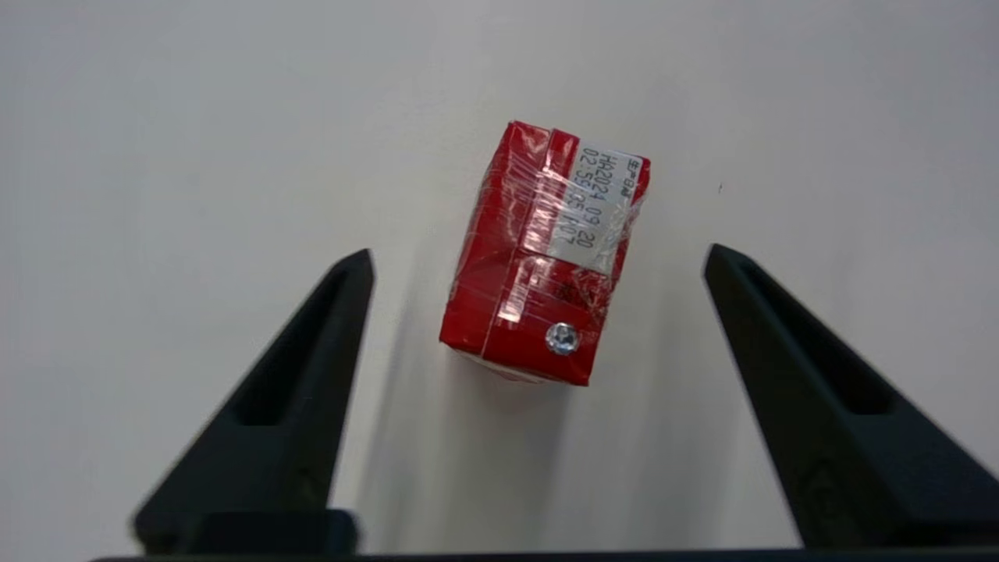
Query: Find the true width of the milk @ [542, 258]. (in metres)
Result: The milk @ [542, 258] has a width of 0.031 metres.
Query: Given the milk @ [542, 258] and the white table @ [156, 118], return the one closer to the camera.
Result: Of the white table @ [156, 118] and the milk @ [542, 258], the one nearer the lens is the milk.
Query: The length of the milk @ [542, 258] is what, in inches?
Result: In the real world, the longest dimension of the milk @ [542, 258] is about 1.9 inches.
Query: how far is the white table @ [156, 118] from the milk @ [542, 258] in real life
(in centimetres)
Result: The milk @ [542, 258] and the white table @ [156, 118] are 17.0 centimetres apart.
